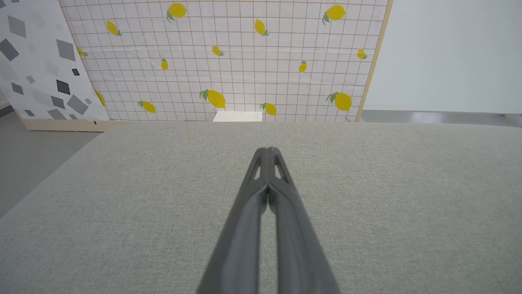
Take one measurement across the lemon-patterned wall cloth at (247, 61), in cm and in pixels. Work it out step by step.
Physical span ≈ 124.4 cm
Edges: (82, 61), (372, 61)
Span in pixels = 372 - 82 = 290 px
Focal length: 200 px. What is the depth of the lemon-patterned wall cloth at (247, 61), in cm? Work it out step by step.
Distance = focal length × physical span / span in pixels = 200 × 124.4 / 290 = 85.8 cm
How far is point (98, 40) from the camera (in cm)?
79.5
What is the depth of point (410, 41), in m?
0.920
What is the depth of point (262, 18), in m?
0.743
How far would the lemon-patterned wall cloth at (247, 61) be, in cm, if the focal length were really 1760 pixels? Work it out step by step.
Distance = focal length × physical span / span in pixels = 1760 × 124.4 / 290 = 755.0 cm
